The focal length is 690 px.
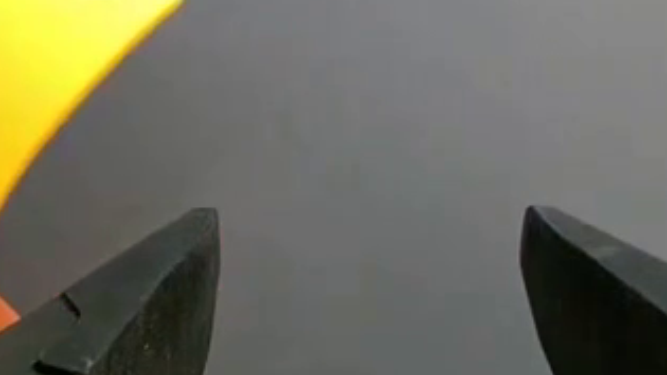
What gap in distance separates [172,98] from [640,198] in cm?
10.9

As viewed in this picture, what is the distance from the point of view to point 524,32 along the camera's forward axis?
0.174 metres

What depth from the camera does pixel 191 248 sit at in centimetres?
9.1

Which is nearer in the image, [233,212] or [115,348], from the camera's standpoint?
[115,348]

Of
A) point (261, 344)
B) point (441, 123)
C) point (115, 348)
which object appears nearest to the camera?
point (115, 348)

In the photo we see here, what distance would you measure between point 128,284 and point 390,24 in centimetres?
11.0

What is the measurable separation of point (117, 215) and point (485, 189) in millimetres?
80

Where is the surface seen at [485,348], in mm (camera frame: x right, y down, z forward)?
(31, 32, 146)

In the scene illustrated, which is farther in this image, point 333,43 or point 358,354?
point 333,43

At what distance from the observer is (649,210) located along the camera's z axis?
0.525 feet

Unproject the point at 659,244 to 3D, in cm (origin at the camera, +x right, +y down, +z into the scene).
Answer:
(7.2, 1.2, 15.7)

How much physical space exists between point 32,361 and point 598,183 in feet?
0.432

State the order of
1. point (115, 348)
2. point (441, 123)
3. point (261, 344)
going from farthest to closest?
point (441, 123) > point (261, 344) > point (115, 348)

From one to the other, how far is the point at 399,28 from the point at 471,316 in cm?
7.0

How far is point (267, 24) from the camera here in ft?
0.549

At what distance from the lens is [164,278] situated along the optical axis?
0.082 m

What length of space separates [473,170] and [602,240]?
6.5 cm

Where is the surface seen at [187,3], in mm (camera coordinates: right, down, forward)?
(-35, -45, 167)

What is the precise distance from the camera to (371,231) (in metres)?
0.152

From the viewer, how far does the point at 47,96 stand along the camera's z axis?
0.298 feet

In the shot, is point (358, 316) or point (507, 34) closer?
point (358, 316)

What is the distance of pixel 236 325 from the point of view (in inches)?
5.62

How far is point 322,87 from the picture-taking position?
0.163 meters
